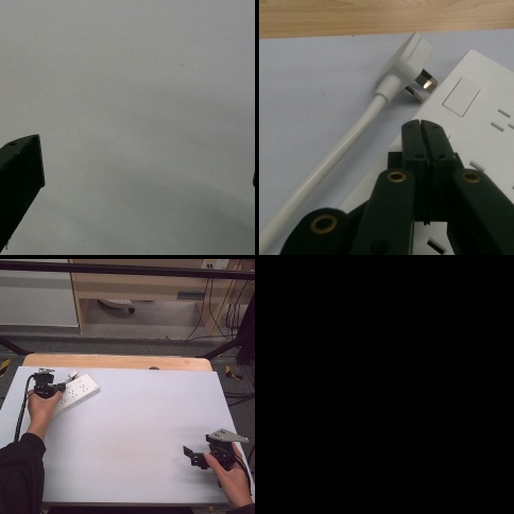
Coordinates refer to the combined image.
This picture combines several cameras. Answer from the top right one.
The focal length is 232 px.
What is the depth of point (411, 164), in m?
0.07
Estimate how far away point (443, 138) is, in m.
0.09
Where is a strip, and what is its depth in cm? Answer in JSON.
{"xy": [511, 138], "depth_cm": 13.0}
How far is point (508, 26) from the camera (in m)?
0.29
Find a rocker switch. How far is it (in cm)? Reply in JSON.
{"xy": [461, 96], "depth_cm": 14.0}
